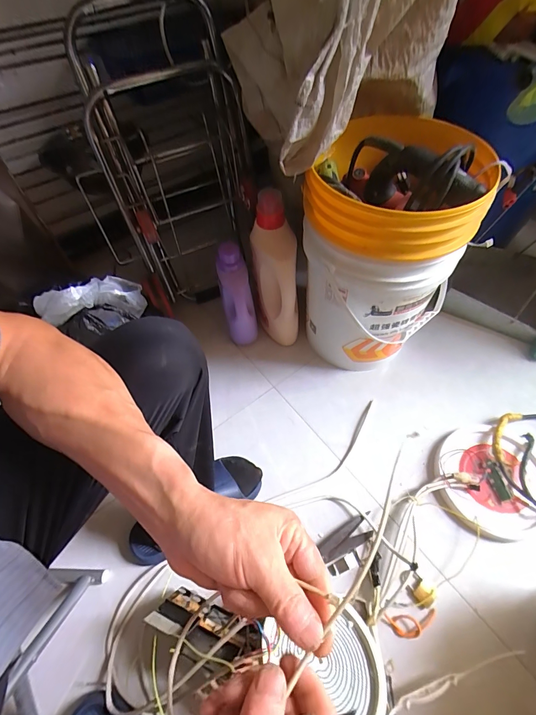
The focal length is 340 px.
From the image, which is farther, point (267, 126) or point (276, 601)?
point (267, 126)

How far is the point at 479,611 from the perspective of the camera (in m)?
0.602

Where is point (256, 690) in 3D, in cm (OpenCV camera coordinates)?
(-0.7, 20.6, 21.3)

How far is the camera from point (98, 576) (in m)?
0.648

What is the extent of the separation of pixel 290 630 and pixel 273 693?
0.112ft

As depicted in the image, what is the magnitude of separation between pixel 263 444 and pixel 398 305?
0.415m

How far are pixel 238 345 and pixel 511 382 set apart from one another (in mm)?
691

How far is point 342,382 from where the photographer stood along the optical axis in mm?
866

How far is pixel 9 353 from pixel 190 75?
69.1cm

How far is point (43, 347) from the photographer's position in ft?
1.016

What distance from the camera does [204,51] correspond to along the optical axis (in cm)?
71.6

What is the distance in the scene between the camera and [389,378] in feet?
2.878

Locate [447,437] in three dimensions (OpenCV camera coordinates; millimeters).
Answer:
(392, 175, 753)

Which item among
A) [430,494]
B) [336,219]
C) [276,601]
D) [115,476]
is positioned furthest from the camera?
[430,494]

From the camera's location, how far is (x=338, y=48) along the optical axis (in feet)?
1.423

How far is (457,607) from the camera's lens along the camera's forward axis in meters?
0.606

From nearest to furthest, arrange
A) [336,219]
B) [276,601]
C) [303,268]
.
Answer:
[276,601], [336,219], [303,268]

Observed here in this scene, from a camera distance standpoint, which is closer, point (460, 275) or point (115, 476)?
point (115, 476)

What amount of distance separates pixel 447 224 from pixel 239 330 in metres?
0.530

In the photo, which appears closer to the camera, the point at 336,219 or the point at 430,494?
the point at 336,219

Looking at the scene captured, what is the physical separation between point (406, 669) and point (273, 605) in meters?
0.531

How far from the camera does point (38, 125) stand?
73.4cm

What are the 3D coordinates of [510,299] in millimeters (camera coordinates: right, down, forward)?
(771, -183, 1093)
